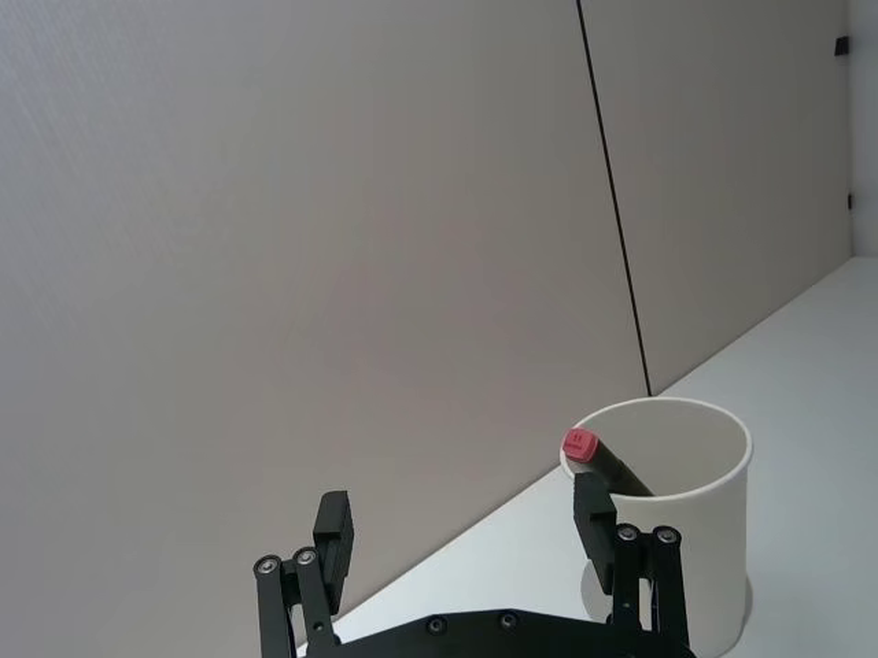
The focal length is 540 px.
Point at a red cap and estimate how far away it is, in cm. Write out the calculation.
Pixel: (580, 442)
Opposite edges: (565, 437), (594, 452)
Size in pixels = √((594 - 565)² + (452 - 437)²) = 33 px
True size ≈ 1.3 cm
Depth = focal length · true size / size in pixels = 540 · 1.3 / 33 = 21.3 cm
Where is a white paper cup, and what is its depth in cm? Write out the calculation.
Pixel: (687, 448)
Opposite edges: (648, 398), (744, 615)
Size in pixels = √((744 - 648)² + (615 - 398)²) = 237 px
True size ≈ 12.1 cm
Depth = focal length · true size / size in pixels = 540 · 12.1 / 237 = 27.6 cm
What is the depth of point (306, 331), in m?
0.335
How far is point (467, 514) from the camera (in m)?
0.421
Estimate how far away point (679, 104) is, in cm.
48.5
